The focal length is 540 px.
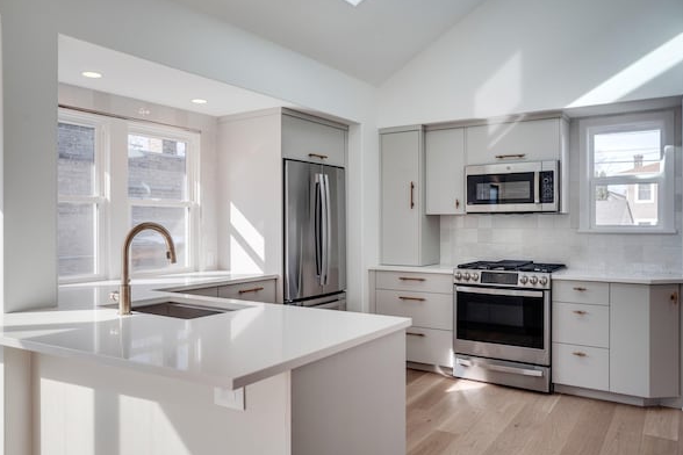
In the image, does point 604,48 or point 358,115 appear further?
point 358,115

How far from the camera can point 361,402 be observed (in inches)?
73.7

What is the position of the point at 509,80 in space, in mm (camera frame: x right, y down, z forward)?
(1274, -1116, 4116)

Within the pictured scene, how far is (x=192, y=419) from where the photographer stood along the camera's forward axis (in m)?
1.71

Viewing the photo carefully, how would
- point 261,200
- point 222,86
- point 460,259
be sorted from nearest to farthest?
point 222,86
point 261,200
point 460,259

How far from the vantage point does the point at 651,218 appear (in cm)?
402

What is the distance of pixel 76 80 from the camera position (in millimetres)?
3161

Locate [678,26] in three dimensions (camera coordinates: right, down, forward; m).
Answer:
(2.19, -1.31, 3.53)

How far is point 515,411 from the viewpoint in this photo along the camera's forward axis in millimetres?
3510

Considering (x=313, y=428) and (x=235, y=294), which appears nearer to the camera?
(x=313, y=428)

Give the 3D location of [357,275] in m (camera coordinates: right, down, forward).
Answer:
(0.13, 0.41, 4.62)

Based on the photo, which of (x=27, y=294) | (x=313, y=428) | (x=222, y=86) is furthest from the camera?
(x=222, y=86)

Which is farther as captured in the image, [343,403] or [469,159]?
[469,159]

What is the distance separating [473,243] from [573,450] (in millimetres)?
2107

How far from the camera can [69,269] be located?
11.0ft

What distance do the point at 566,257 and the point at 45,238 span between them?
367cm

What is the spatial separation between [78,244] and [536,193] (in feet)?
10.5

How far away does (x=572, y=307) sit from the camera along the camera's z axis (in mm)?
3763

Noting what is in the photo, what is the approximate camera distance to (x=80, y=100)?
3.31m

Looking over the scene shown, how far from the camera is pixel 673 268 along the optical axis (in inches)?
155

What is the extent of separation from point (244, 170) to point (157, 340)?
100 inches

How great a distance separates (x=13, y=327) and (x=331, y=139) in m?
2.93

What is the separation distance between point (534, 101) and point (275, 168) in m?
1.97
